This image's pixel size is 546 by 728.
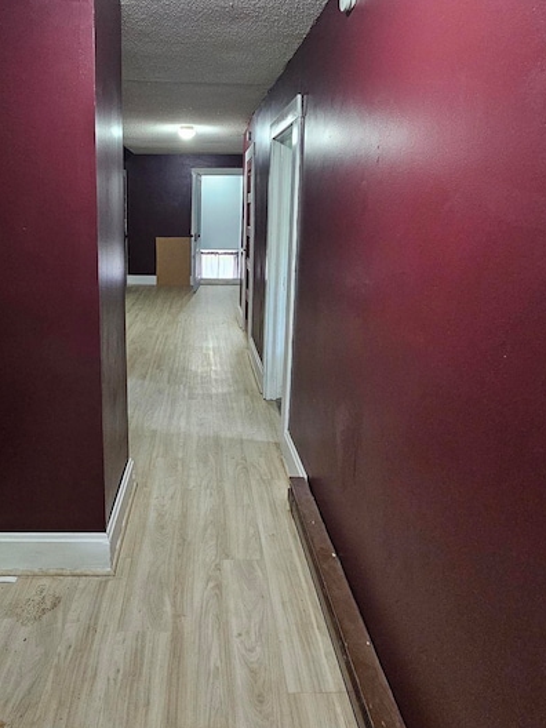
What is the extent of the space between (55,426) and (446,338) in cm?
140

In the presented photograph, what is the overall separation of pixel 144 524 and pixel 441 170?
1.92 m

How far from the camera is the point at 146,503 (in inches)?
91.7

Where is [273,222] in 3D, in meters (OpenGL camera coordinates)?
(-0.01, 1.09, -3.30)

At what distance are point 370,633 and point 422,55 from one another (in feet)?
5.28

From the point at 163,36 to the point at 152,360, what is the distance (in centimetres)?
292

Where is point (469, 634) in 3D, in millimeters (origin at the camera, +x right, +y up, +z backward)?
(354, -488, -1025)

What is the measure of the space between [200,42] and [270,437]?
239cm

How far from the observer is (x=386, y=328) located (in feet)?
4.31

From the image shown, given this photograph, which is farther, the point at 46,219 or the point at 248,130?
the point at 248,130

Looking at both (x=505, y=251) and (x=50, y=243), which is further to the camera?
(x=50, y=243)

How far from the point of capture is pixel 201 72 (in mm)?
2700

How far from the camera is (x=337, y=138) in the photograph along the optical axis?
1674 mm

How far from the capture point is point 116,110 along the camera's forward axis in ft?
5.76

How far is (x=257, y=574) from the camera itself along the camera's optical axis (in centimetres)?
199

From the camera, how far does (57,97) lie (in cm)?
130

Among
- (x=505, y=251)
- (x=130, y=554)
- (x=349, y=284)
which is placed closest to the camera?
(x=505, y=251)

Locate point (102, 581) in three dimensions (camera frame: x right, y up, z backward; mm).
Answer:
(-679, -813, -1864)

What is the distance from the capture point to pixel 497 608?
931 mm

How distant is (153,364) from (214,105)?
8.09 feet

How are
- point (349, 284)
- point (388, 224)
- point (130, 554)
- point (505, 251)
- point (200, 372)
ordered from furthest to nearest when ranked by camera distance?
point (200, 372) > point (130, 554) > point (349, 284) > point (388, 224) > point (505, 251)

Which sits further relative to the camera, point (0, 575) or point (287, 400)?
point (287, 400)

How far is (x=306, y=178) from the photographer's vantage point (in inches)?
85.4
